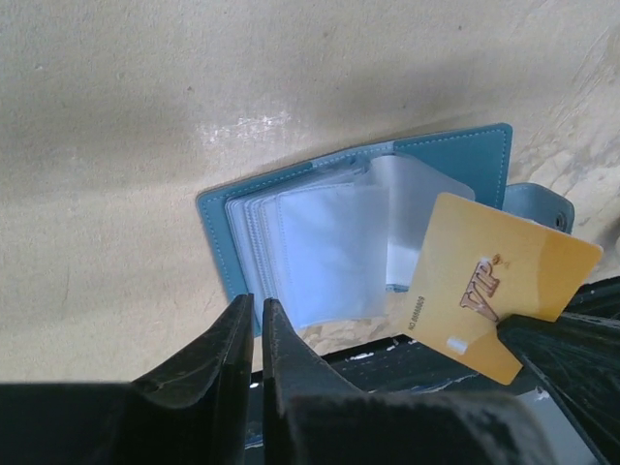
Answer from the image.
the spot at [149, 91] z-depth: 6.3 in.
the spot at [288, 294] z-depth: 8.8 in.
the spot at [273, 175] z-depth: 7.8 in.
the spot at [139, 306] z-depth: 8.3 in.
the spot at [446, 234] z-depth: 6.5 in.
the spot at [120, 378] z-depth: 9.1 in.
